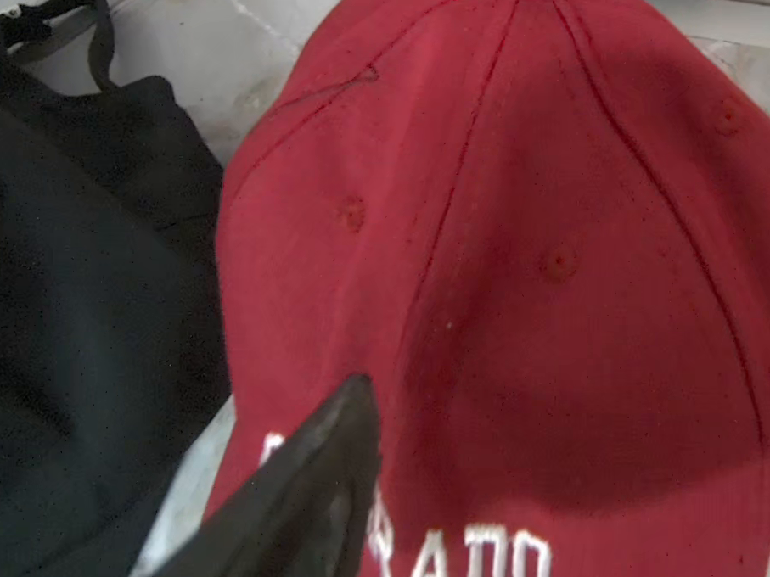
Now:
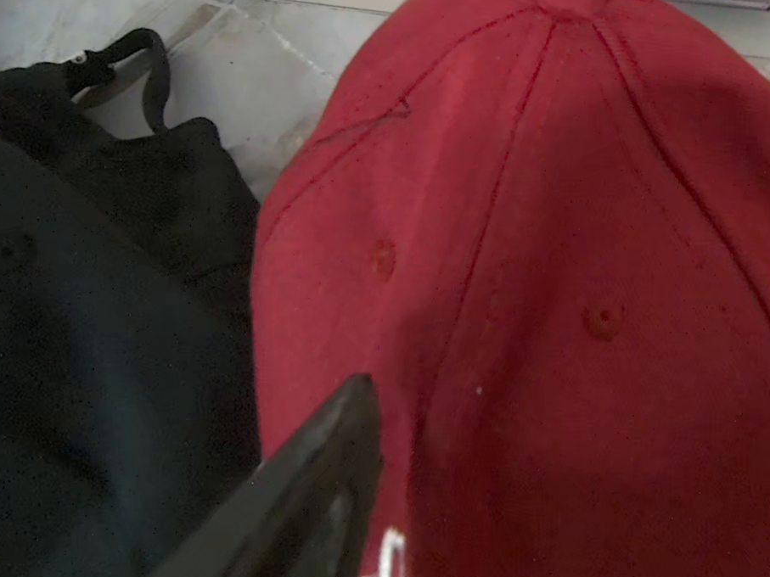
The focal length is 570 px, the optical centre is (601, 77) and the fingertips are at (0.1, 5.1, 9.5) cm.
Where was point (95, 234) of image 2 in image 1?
[70, 180]
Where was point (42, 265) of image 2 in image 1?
[10, 211]
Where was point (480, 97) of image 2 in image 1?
[448, 65]
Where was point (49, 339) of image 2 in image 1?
[17, 282]
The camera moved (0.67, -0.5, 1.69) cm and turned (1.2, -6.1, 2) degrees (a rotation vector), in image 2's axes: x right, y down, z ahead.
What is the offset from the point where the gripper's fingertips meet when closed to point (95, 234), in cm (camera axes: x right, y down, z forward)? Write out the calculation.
In image 1: (70, 180)
Lens distortion: small
Without the rotation = (70, 180) rotated by (-1.2, 6.1, -2) degrees = (175, 199)
Shift in x = 175 - 95 = 80 px
Pixels from centre = 175 - 601 = -426 px
Depth = (focal length · move right - pixels from centre · move ahead) / shift = (570 · 0.67 - (-426) · 1.69) / 80 = (381.9 - (-719.94)) / 80 = 1101.84 / 80 = 13.8 cm
Right of the camera ≈ -12.3 cm
Down from the camera ≈ 3.6 cm
From the fingertips = (right, down, depth) - fingertips = (-12.3, 3.6, 13.8) - (0.1, 5.1, 9.5) = (-12.4, -1.5, 4.3) cm
Would the fingertips close on that exact spot? no
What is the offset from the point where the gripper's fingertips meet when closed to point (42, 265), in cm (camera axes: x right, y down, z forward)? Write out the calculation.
In image 1: (10, 211)
Lens distortion: small
Without the rotation = (10, 211) rotated by (-1.2, 6.1, -2) degrees = (126, 228)
Shift in x = 126 - 42 = 84 px
Pixels from centre = 126 - 601 = -475 px
Depth = (focal length · move right - pixels from centre · move ahead) / shift = (570 · 0.67 - (-475) · 1.69) / 84 = (381.9 - (-802.75)) / 84 = 1184.65 / 84 = 14.1 cm
Right of the camera ≈ -13.9 cm
Down from the camera ≈ 4.3 cm
From the fingertips = (right, down, depth) - fingertips = (-13.9, 4.3, 14.1) - (0.1, 5.1, 9.5) = (-14.0, -0.8, 4.6) cm
Would the fingertips close on that exact spot? no
